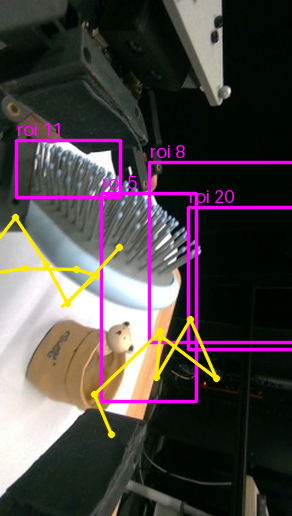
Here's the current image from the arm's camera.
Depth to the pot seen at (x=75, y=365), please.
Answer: roughly 0.24 meters
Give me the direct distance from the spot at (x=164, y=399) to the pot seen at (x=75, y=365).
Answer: roughly 1.83 meters
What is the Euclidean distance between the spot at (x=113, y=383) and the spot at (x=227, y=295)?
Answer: roughly 1.25 meters
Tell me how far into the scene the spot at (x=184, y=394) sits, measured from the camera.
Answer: roughly 1.84 meters
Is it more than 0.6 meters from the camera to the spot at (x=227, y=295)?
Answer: yes
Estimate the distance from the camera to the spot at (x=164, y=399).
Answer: roughly 1.82 meters
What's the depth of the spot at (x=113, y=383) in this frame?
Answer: roughly 0.28 meters
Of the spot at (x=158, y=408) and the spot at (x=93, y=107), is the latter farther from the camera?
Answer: no
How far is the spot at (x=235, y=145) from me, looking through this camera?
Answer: roughly 1.06 meters
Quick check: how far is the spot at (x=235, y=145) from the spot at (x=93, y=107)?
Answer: roughly 1.14 meters
